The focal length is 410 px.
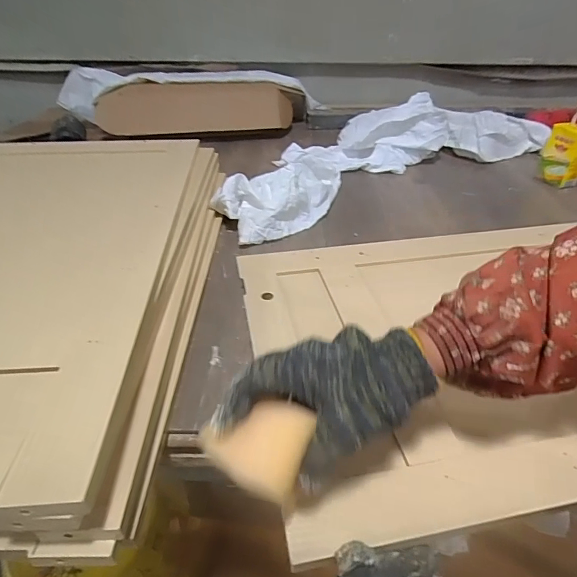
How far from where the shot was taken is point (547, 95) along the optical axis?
1300 millimetres

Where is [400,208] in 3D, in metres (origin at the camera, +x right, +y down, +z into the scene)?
(0.197, -0.140, 0.726)

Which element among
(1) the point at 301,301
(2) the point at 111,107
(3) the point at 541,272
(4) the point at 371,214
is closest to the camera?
(3) the point at 541,272

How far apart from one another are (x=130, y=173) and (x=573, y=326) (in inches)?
26.62

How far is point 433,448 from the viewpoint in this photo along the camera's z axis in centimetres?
34.2

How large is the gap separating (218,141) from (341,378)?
85.7 centimetres

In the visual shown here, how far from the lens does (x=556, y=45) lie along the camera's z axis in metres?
1.21

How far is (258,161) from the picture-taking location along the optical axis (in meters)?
0.99

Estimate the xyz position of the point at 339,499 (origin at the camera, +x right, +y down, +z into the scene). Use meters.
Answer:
(0.038, 0.158, 0.308)

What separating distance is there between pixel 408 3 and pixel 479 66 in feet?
1.08

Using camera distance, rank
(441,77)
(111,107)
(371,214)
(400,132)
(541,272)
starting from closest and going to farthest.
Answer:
(541,272) < (371,214) < (400,132) < (111,107) < (441,77)

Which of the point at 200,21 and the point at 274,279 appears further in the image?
the point at 200,21

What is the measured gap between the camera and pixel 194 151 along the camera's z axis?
2.366ft

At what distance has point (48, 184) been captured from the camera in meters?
0.72

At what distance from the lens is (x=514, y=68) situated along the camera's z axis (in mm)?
1248

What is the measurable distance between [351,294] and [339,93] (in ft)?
3.53

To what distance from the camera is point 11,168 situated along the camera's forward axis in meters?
0.71

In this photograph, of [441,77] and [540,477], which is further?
[441,77]

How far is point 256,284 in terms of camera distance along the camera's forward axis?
1.716 feet

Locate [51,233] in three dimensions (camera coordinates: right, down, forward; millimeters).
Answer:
(-434, -102, 757)

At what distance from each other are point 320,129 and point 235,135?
0.25m

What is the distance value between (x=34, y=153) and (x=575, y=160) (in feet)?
3.19
